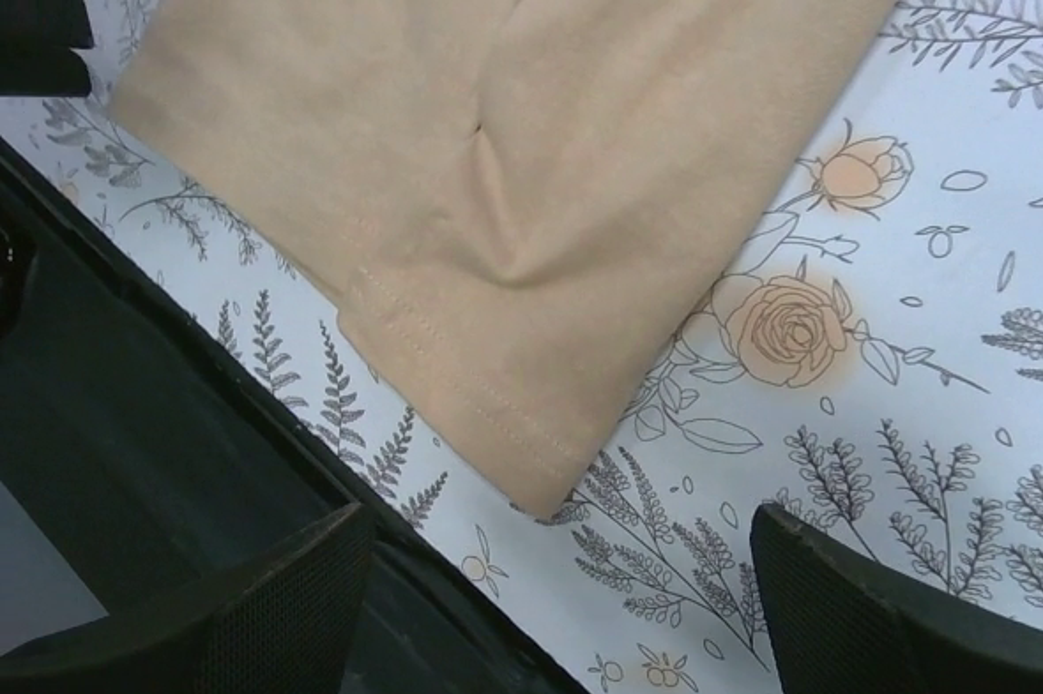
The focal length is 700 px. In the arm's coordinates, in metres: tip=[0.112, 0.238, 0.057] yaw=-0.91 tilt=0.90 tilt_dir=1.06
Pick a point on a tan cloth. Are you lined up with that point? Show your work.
Tan cloth: at (517, 184)
Going straight down, the gripper lands at: (634, 492)
Gap right in the image ≈ -0.036 m
Gap up in the image ≈ 0.086 m
Image right, in the arm's axes = (cos(yaw), sin(yaw)) = (cos(-0.91), sin(-0.91)) = (0.614, -0.790)
Image up, in the arm's axes = (-sin(yaw), cos(yaw)) = (0.790, 0.614)
Move = gap right × image right + gap up × image up = -0.036 × (0.614, -0.790) + 0.086 × (0.790, 0.614) = (0.046, 0.081) m
Target = tip + move = (0.112, 0.238) + (0.046, 0.081) = (0.158, 0.319) m
Length of the move = √(0.046² + 0.081²) = 0.093 m
Lined up (within 0.02 m)? 0.093 ≥ 0.02, so no
